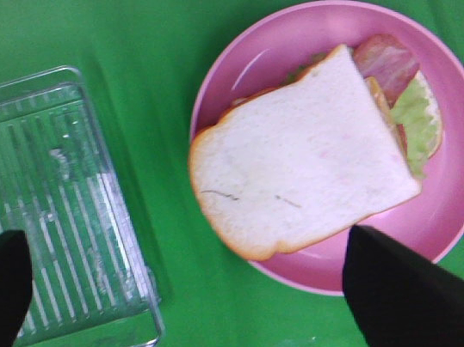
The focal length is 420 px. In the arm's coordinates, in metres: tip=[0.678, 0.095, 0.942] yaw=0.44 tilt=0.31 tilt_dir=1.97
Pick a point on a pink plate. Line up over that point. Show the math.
Pink plate: at (281, 42)
Where the gripper would land: (177, 173)
Gap right in the image ≈ 0.074 m
Gap up in the image ≈ 0.100 m
Image right, in the arm's axes = (cos(yaw), sin(yaw)) = (cos(0.44), sin(0.44)) = (0.905, 0.426)
Image up, in the arm's axes = (-sin(yaw), cos(yaw)) = (-0.426, 0.905)
Move = gap right × image right + gap up × image up = 0.074 × (0.905, 0.426) + 0.100 × (-0.426, 0.905) = (0.024, 0.122) m
Target = tip + move = (0.678, 0.095) + (0.024, 0.122) = (0.702, 0.217) m
Length of the move = √(0.024² + 0.122²) = 0.124 m
Lined up before moving (within 0.02 m)? 0.124 ≥ 0.02, so no
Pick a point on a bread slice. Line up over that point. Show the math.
Bread slice: at (302, 161)
Where the gripper would land: (177, 173)
Gap right in the image ≈ 0.082 m
Gap up in the image ≈ 0.015 m
Image right, in the arm's axes = (cos(yaw), sin(yaw)) = (cos(0.44), sin(0.44)) = (0.905, 0.426)
Image up, in the arm's axes = (-sin(yaw), cos(yaw)) = (-0.426, 0.905)
Move = gap right × image right + gap up × image up = 0.082 × (0.905, 0.426) + 0.015 × (-0.426, 0.905) = (0.068, 0.049) m
Target = tip + move = (0.678, 0.095) + (0.068, 0.049) = (0.746, 0.144) m
Length of the move = √(0.068² + 0.049²) = 0.084 m
Lined up before moving (within 0.02 m)? 0.084 ≥ 0.02, so no
